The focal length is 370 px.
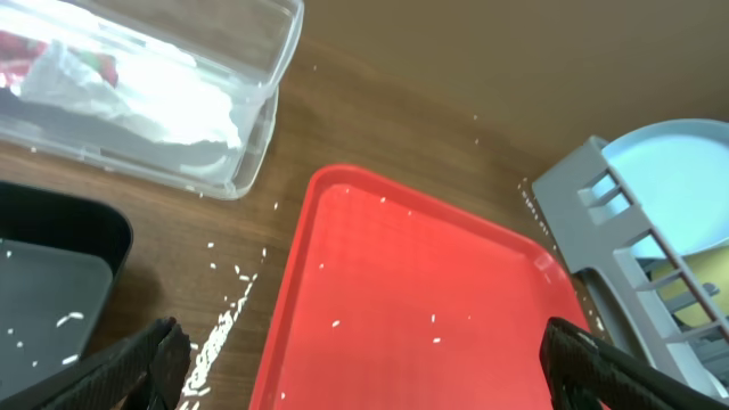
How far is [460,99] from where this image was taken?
2.034 ft

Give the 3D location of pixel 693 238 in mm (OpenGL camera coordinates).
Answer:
(345, -34, -384)

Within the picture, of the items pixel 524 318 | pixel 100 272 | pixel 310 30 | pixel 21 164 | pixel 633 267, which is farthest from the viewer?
pixel 310 30

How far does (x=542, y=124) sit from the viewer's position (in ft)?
2.155

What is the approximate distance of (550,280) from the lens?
1.339ft

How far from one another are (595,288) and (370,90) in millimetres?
378

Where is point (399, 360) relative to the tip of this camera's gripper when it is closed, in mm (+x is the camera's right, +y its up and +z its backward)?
(25, -77, -168)

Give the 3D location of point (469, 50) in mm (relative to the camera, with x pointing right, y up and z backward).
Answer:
(159, 236, -560)

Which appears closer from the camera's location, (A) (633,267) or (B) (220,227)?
(B) (220,227)

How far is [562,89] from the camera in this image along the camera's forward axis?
0.608 metres

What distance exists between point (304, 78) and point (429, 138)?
184 millimetres

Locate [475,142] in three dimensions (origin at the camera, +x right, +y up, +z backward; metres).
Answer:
(0.167, 0.095, -0.559)

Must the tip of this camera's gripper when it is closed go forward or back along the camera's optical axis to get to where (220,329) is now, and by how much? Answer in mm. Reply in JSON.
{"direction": "forward", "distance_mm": 131}

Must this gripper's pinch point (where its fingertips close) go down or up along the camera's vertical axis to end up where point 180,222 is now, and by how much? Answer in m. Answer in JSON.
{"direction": "up", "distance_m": 0.022}

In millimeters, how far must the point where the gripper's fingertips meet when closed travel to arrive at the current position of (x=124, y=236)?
172

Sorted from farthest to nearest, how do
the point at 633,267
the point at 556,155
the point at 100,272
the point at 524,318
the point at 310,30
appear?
the point at 556,155
the point at 310,30
the point at 633,267
the point at 524,318
the point at 100,272

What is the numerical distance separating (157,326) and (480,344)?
0.912 feet

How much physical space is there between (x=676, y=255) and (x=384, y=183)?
0.956 feet

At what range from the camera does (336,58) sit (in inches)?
21.09

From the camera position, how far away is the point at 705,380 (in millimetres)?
326

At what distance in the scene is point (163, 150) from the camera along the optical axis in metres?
0.272

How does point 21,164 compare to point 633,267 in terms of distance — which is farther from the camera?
point 633,267

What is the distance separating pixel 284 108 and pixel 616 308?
1.379 ft

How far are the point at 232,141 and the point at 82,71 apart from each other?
4.49 inches

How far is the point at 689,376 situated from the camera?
0.326m

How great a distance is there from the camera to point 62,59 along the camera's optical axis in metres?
0.206
